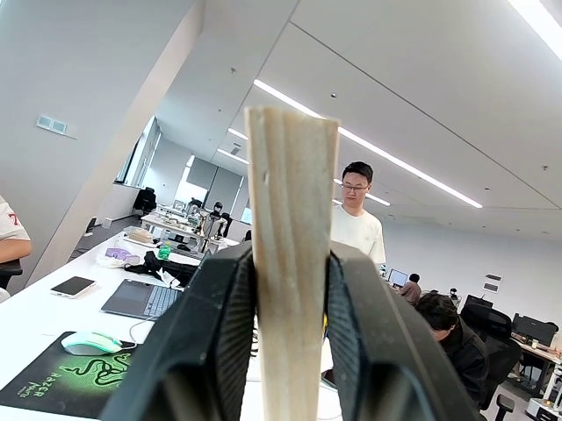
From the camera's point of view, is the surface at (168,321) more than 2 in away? Yes.
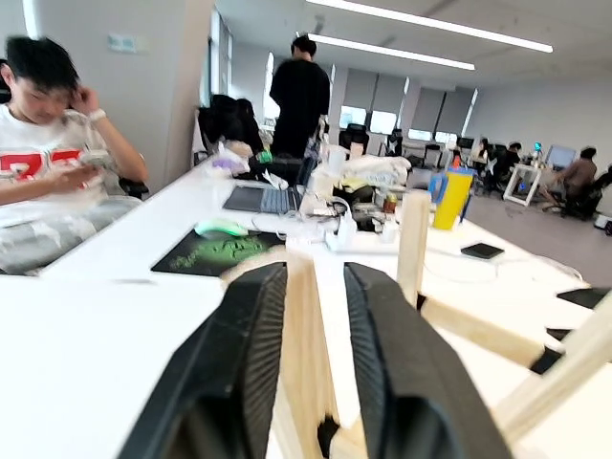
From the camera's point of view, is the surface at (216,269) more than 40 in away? No.
